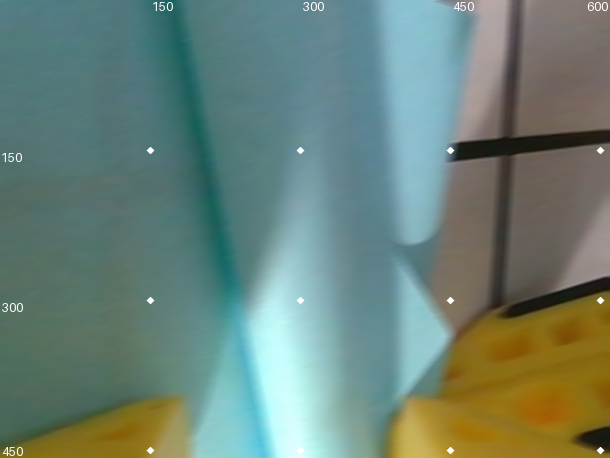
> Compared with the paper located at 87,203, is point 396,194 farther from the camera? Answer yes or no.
Yes.
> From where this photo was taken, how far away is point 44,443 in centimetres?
7.7 cm.
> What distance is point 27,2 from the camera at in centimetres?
7.2 cm.
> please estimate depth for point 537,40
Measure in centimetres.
15.4 cm.
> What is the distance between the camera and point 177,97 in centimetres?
8.8 cm.
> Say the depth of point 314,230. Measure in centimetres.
8.5 cm.
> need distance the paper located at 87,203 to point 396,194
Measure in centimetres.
5.3 cm.
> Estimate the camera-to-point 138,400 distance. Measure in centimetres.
9.3 cm.
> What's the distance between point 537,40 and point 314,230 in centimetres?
9.9 cm.
